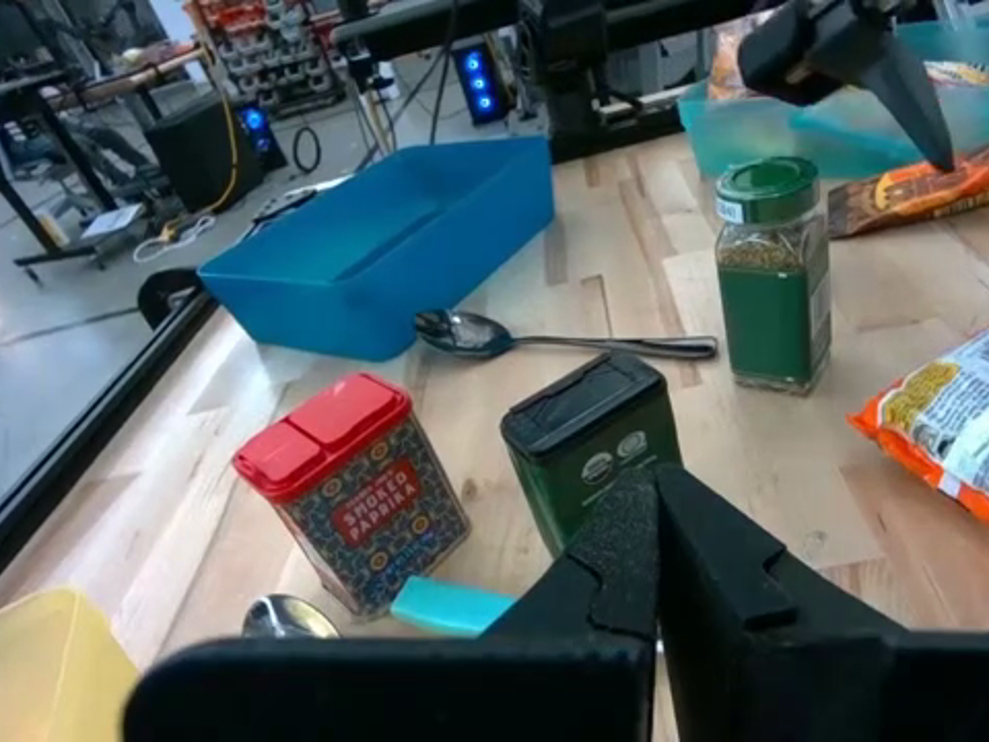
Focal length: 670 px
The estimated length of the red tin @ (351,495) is 0.089 metres.
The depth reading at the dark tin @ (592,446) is 0.230 metres.
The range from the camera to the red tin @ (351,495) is 0.259 metres.
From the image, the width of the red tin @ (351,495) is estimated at 0.063 metres.
